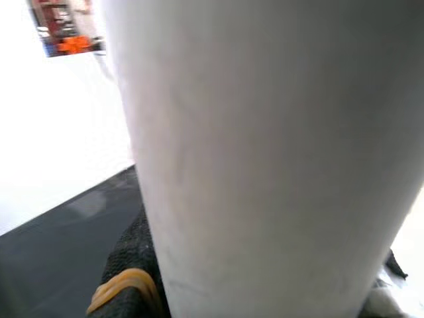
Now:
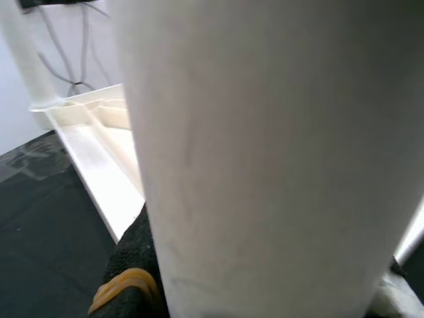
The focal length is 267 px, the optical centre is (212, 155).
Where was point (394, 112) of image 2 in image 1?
out of view
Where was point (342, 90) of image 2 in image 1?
out of view
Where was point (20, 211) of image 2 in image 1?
hidden
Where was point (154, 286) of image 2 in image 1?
on the gripper
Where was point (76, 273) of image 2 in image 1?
out of view
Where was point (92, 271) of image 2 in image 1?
out of view
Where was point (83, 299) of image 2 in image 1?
out of view
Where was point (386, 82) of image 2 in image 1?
out of view
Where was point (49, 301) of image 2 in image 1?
out of view
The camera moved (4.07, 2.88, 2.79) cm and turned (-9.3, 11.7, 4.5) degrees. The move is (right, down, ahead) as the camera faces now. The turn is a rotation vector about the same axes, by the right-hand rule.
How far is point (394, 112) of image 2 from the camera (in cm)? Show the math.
In image 1: out of view, so can't triangulate
Estimated depth ≈ 4.7 cm
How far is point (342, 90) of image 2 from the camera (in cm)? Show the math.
In image 1: out of view, so can't triangulate
Estimated depth ≈ 4.5 cm
